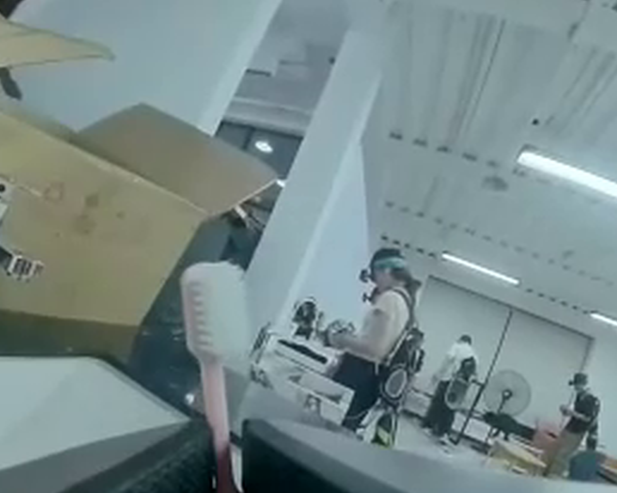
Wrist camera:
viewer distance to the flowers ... No flowers visible
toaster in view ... No
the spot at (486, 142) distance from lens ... 9.4 ft
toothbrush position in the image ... (214, 305)
